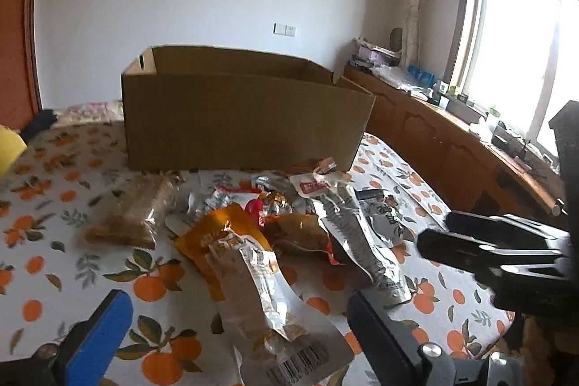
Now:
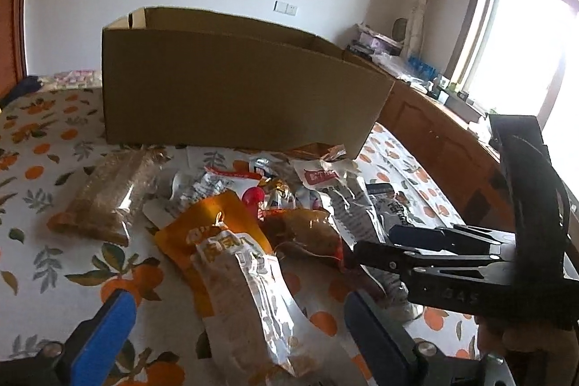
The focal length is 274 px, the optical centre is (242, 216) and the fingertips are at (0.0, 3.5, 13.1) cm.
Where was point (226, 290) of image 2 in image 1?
[233, 278]
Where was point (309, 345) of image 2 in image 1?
[301, 317]
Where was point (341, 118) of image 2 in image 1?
[331, 135]
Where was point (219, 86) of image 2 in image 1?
[222, 118]
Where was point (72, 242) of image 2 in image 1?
[107, 249]
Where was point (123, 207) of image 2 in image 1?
[149, 220]
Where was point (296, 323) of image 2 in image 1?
[290, 301]
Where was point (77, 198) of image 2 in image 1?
[110, 215]
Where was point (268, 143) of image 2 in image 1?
[268, 163]
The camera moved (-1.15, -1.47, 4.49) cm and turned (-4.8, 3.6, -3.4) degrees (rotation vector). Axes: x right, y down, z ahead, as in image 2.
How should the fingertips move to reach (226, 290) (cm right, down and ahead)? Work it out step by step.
Match in image 1: (233, 278)
Lens distortion: small
With the camera's turn undone = (233, 278) rotated by (4.8, -3.6, 3.4) degrees = (213, 253)
Parallax in y = 253 - 290 = -37 px
Pixels from centre = 253 - 216 = 37 px
Depth = (focal length * move down - pixels from centre * move ahead) / parallax = (274 * (-1.47) - 37 * 4.49) / (-37) = (-402.78 - 166.13) / (-37) = -568.91 / (-37) = 15.4 cm
Right of the camera = (x - centre x) * depth / focal length = (226 - 242) * 15.4 / 274 = -0.9 cm
Down from the camera = (y - centre y) * depth / focal length = (290 - 216) * 15.4 / 274 = 4.2 cm
Offset = (right, down, depth) - fingertips = (-0.9, 4.2, 15.4) - (0.0, 3.5, 13.1) = (-0.9, 0.7, 2.3) cm
Between the fingers? no
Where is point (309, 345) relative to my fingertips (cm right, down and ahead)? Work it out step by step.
Match in image 1: (301, 317)
Lens distortion: too large to triangulate
Depth ≈ 13.1 cm
Right of the camera ≈ 3.6 cm
Down from the camera ≈ 6.9 cm
Offset = (right, down, depth) - fingertips = (3.6, 6.9, 13.1) - (0.0, 3.5, 13.1) = (3.6, 3.4, 0.0) cm
Between the fingers? no
